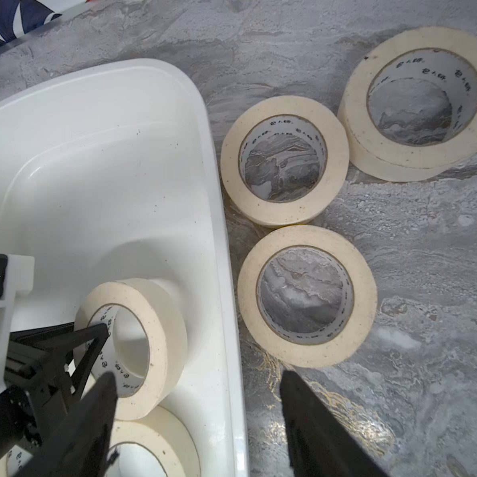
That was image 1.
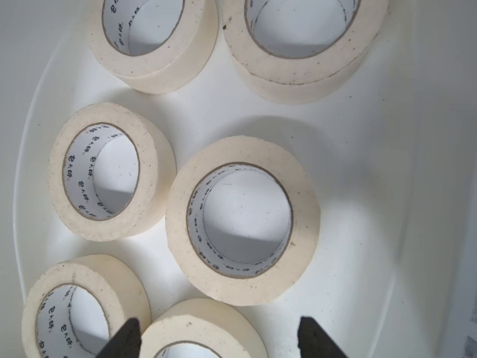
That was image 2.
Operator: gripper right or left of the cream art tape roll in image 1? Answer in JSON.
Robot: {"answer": "left"}
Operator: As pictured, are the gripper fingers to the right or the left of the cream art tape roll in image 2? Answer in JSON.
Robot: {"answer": "right"}
